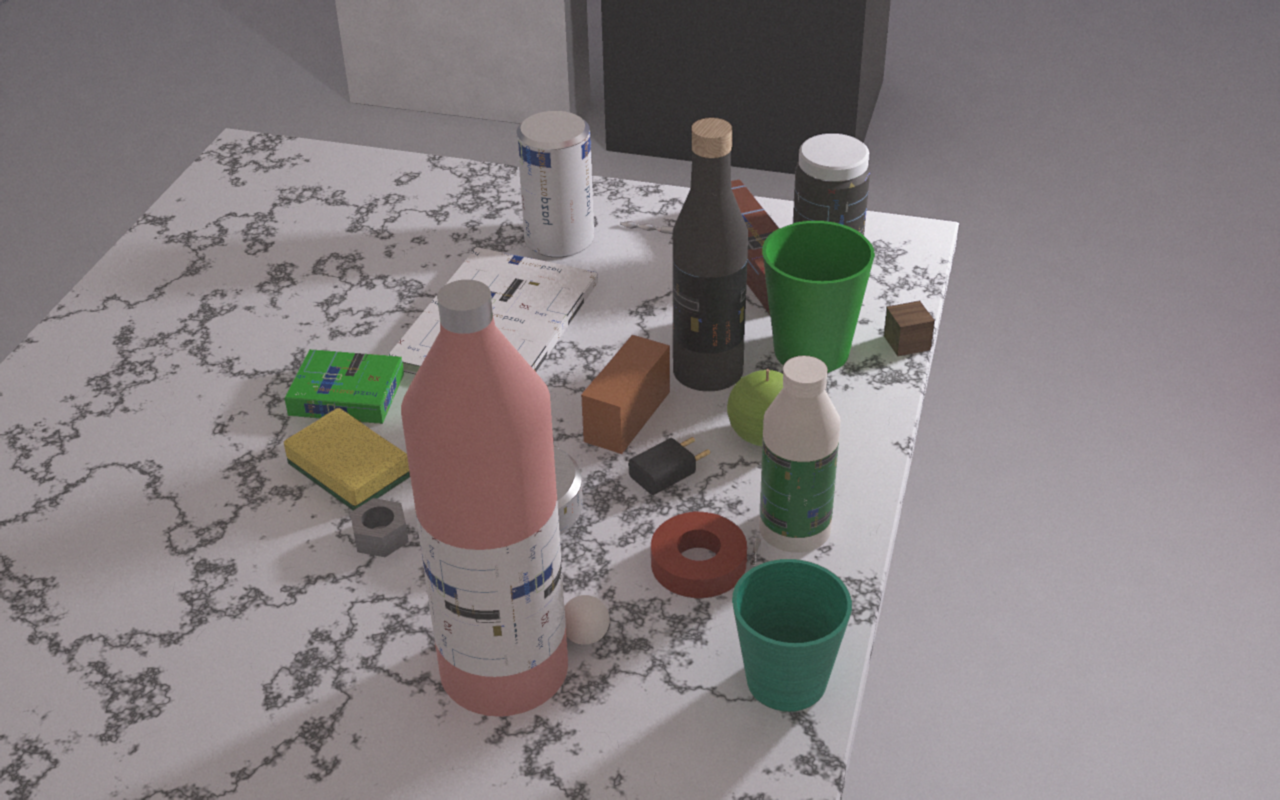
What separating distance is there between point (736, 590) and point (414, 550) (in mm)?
271

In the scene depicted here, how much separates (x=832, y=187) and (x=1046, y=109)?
7.516ft

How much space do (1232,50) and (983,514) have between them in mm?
1803

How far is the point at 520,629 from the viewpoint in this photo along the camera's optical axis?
0.976m

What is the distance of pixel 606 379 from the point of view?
122.0cm

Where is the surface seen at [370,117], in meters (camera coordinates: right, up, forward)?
(-0.609, 0.638, 3.485)

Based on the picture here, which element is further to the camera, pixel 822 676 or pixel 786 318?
pixel 786 318

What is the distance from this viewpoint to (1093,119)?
3.425 metres

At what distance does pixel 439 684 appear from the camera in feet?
3.429

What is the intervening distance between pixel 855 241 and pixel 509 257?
33.1 cm

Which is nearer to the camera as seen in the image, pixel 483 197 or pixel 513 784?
pixel 513 784

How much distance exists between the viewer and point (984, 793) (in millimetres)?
2043

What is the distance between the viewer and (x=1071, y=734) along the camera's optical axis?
2.115 metres

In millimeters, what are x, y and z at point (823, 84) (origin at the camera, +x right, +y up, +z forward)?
(370, 636, 3113)

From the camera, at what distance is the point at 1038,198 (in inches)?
125.04

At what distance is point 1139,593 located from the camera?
2.316 m

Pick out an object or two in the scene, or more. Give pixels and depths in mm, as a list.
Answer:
- box (345, 385): 1266 mm
- bottle (799, 460): 1080 mm

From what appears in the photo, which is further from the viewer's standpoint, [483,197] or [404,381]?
[483,197]
